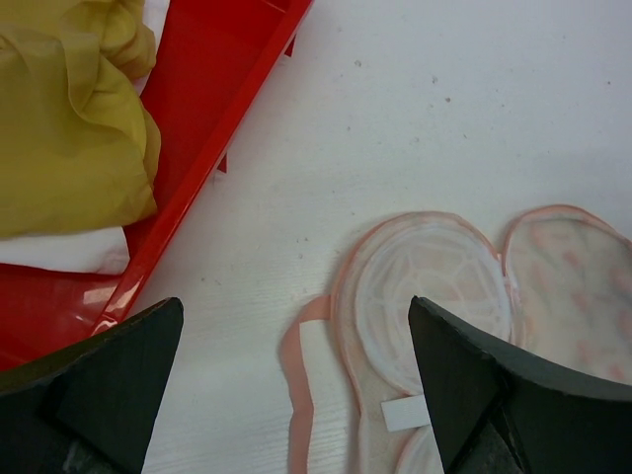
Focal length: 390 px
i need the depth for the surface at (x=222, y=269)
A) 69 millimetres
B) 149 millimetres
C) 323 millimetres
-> C
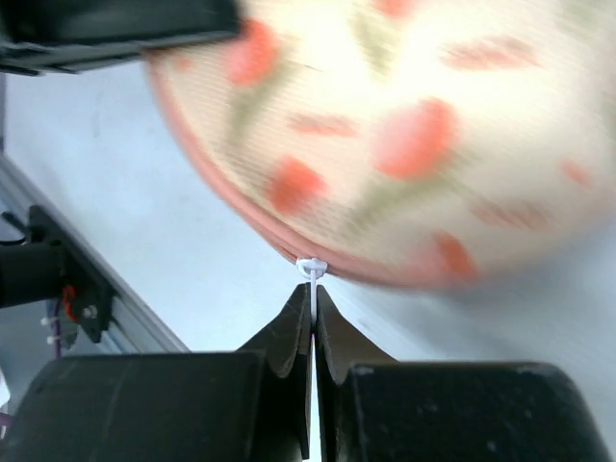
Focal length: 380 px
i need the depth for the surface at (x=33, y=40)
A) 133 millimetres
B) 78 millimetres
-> A
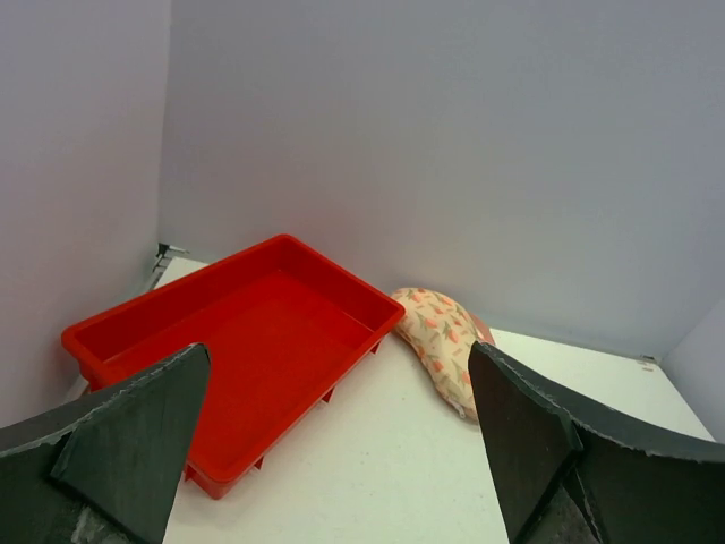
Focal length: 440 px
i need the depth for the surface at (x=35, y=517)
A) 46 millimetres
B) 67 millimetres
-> B
